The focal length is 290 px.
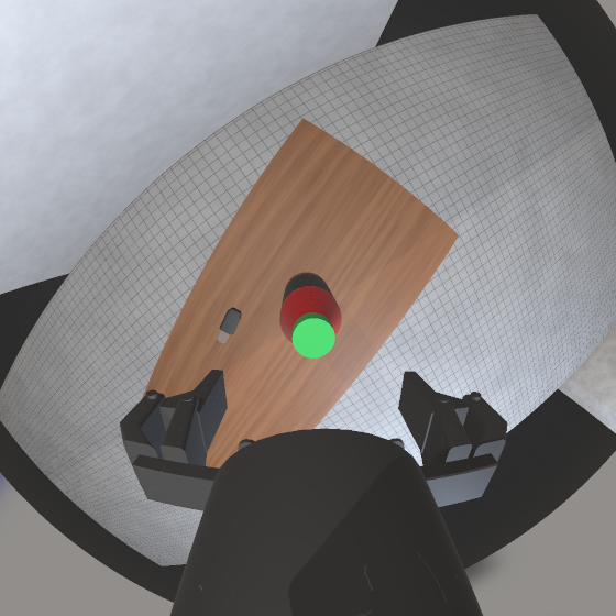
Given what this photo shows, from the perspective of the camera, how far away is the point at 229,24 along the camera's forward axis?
0.369 metres

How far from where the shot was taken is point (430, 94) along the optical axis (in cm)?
27.3

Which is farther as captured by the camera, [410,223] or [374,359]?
[374,359]

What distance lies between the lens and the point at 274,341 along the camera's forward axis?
0.350m

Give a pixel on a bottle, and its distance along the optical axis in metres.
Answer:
(312, 325), 0.196 metres

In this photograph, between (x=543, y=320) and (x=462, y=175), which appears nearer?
(x=462, y=175)

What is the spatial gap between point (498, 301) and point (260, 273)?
0.332 metres

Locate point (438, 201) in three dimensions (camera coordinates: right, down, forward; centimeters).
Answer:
(16.0, -13.1, 31.2)

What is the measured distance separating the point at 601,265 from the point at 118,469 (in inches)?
40.09

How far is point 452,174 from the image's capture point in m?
0.303

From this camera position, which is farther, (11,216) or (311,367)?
(11,216)

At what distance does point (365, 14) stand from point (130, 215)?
86.7cm

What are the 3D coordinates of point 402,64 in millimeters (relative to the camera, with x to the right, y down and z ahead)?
(121, -312, 261)

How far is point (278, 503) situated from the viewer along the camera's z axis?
0.039 meters

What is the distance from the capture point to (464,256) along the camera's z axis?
33.2cm

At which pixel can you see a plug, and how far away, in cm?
(229,325), 33.0 cm

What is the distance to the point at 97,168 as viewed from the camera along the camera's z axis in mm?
548

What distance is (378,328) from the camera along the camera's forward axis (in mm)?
351

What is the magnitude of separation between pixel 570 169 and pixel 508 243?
0.213m
